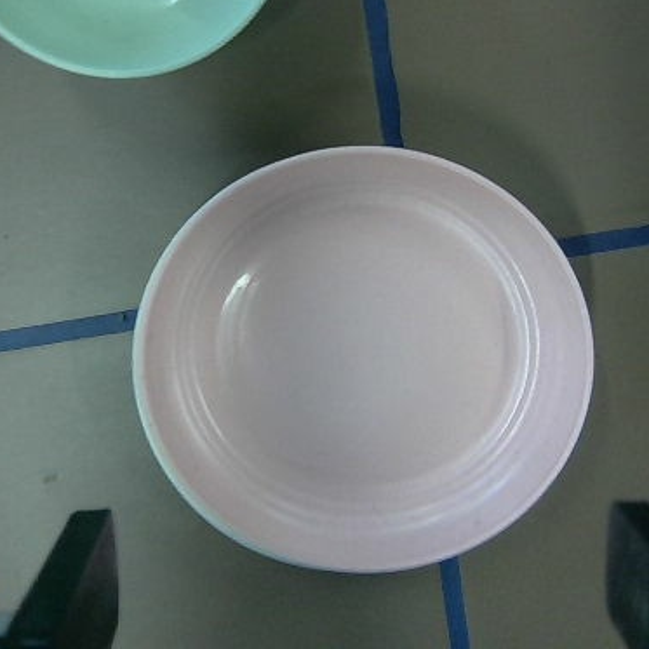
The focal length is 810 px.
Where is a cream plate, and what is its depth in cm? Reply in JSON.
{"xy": [364, 357], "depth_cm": 38.9}
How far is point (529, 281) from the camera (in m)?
0.368
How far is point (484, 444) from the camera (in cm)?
39.3
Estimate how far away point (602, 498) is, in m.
0.413
